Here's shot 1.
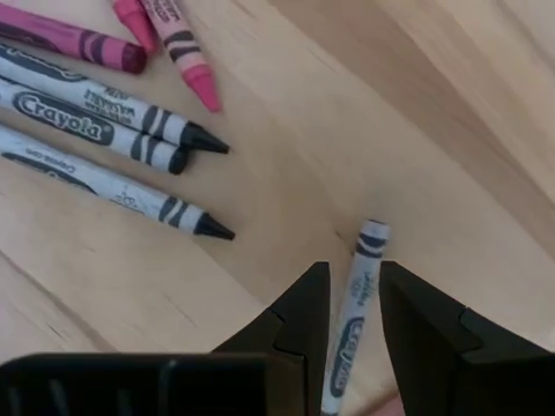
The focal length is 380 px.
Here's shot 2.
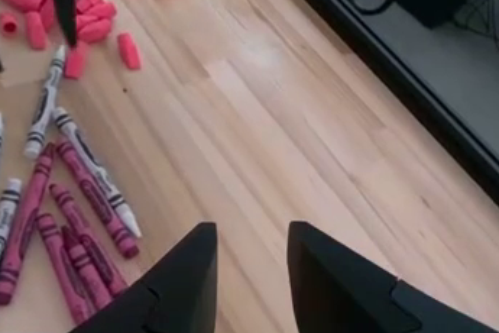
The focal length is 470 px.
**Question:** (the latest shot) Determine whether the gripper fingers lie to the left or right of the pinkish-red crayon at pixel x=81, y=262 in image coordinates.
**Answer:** right

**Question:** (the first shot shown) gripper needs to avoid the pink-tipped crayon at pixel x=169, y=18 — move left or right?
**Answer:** right

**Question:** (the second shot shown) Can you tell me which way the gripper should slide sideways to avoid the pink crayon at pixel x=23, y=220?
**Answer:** right

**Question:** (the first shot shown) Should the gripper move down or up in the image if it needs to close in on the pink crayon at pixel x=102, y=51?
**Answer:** up

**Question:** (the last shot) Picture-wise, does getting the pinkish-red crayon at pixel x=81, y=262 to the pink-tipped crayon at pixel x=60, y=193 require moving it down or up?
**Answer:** up

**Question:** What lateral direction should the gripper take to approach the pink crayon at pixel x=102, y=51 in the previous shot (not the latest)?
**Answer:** left

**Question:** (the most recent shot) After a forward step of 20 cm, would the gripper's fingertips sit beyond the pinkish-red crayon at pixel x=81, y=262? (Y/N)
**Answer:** Y

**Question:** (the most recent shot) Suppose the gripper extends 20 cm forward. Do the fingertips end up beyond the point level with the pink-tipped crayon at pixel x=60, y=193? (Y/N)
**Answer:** Y

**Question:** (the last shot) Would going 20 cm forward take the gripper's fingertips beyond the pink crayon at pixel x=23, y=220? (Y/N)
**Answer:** Y

